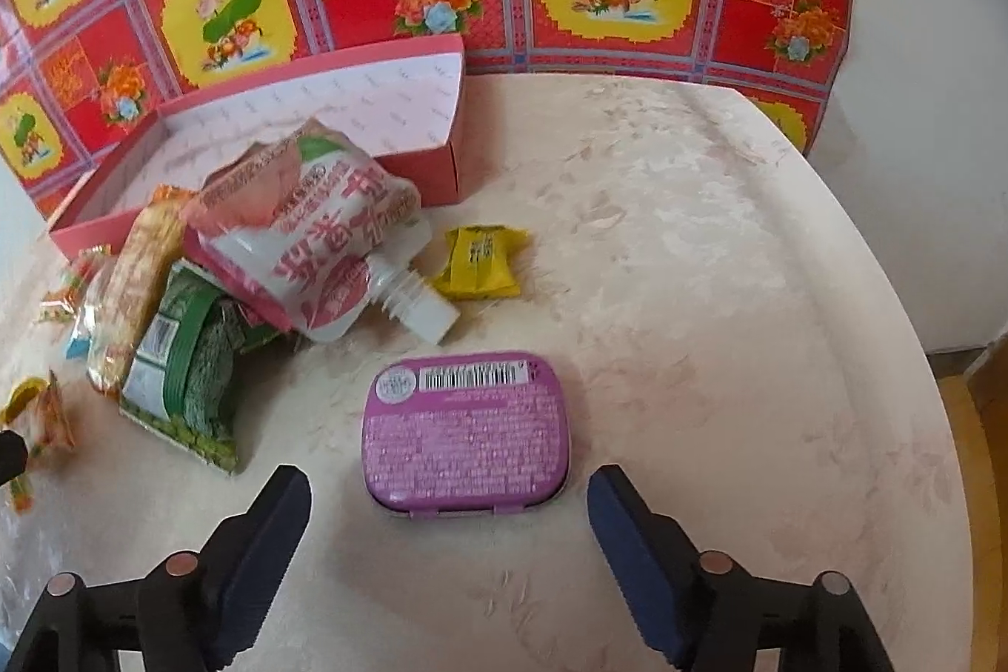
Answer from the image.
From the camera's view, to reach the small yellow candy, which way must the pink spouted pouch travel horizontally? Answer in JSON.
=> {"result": "right"}
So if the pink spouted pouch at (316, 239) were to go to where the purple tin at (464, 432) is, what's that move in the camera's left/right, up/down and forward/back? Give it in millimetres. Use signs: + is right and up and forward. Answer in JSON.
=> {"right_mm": 45, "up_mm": -55, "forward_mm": -12}
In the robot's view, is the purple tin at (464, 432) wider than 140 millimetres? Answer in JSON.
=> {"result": false}
